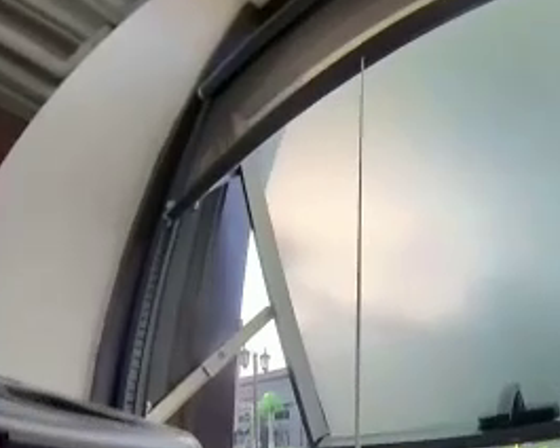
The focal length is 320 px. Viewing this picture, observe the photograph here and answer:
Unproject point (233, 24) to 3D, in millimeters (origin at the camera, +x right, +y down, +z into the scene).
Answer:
(-195, -744, 1186)

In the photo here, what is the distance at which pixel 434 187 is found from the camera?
18.86 inches

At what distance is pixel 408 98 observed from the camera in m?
0.538

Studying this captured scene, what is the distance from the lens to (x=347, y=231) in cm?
58.3

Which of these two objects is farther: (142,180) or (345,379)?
(142,180)

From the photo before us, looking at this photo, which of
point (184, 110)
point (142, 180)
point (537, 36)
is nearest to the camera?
point (537, 36)

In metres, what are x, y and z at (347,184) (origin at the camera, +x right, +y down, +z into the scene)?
(0.123, -0.076, 0.599)

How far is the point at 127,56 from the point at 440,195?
772 mm

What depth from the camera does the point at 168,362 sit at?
0.462 metres

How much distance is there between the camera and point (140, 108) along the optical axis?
2.420 feet

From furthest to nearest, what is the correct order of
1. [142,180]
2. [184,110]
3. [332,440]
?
[184,110] → [142,180] → [332,440]

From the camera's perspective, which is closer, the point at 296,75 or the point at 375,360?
the point at 375,360

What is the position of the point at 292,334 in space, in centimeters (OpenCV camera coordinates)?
(2.0, 22.1, 61.9)

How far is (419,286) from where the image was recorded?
46.6cm

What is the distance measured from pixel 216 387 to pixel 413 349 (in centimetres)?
35.4

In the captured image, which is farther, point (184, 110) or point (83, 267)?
point (184, 110)

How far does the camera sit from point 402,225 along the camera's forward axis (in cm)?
50.7

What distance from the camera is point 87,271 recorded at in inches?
20.25

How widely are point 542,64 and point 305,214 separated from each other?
49.6cm

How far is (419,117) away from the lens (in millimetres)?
518

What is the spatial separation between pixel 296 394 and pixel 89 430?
55.5 centimetres

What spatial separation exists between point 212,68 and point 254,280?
692 mm

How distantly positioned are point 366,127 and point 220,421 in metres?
0.602
